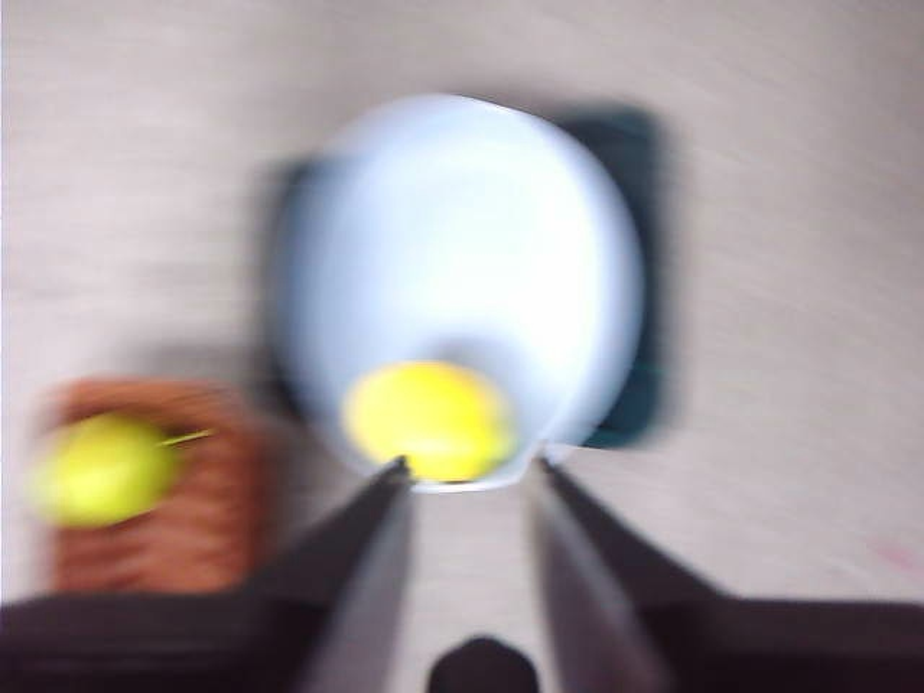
Suppose the green apple gets packed so it sits right over the lemon. In the photo, does the green apple move left or right? Format: JSON
Answer:
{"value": "right"}
Would rotating the camera to the right push the green apple further from the centre of view? Format: JSON
Answer:
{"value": "yes"}
